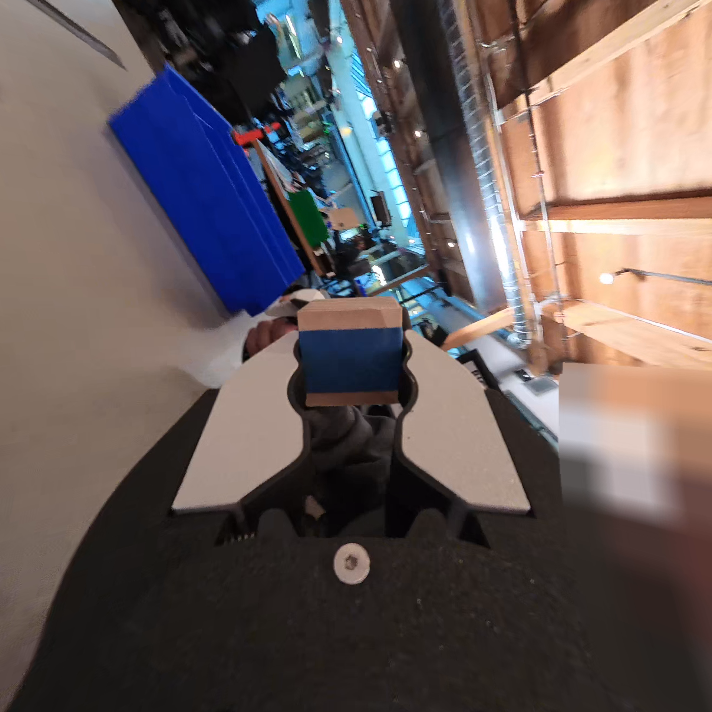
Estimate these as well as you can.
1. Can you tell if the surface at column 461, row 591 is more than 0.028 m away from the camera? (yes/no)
Yes
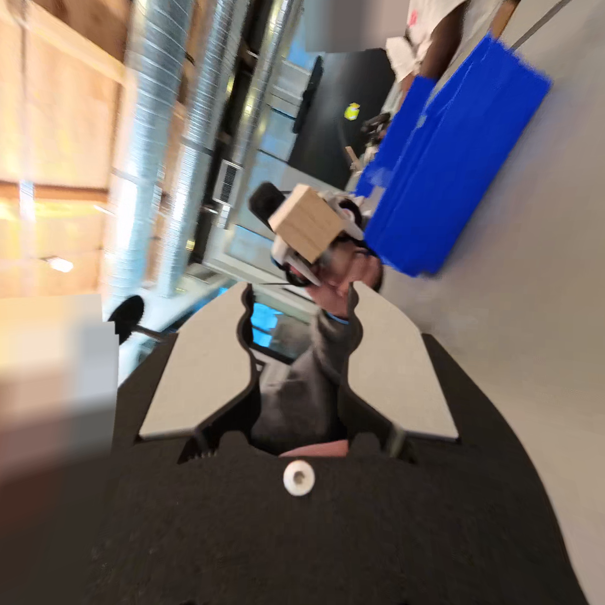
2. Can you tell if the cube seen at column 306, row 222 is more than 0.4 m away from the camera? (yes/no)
No
